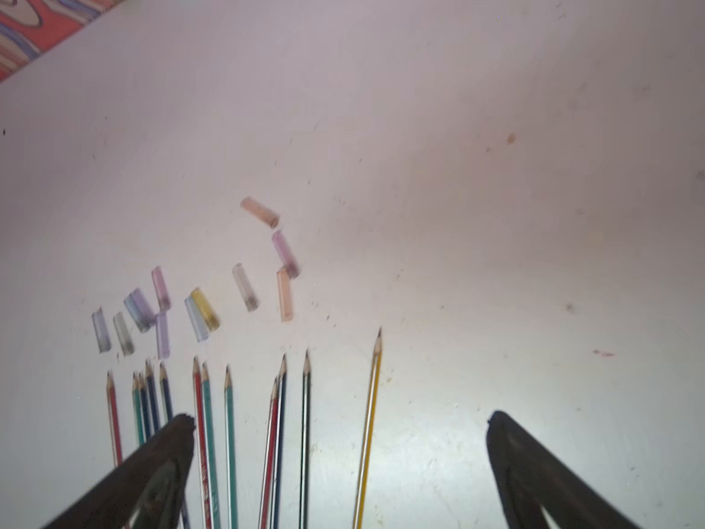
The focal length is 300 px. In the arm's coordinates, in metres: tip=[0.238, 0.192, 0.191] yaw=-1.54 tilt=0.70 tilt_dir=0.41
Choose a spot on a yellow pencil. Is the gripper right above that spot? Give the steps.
Yellow pencil: pixel (369, 423)
Going straight down, the gripper lands at: (406, 357)
Offset right in the picture ≈ -0.034 m
Offset up in the picture ≈ -0.054 m
Picture right, in the arm's axes = (cos(yaw), sin(yaw)) = (cos(-1.54), sin(-1.54)) = (0.031, -1.000)
Picture up, in the arm's axes = (-sin(yaw), cos(yaw)) = (1.000, 0.031)
Move = offset right × picture right + offset up × picture up = -0.034 × (0.031, -1.000) + (-0.054) × (1.000, 0.031) = (-0.055, 0.032) m
Goal = tip + move = (0.238, 0.192) + (-0.055, 0.032) = (0.183, 0.224) m
Length of the move = √((-0.055)² + 0.032²) = 0.064 m
Lined up (within 0.02 m)? 0.064 ≥ 0.02, so no
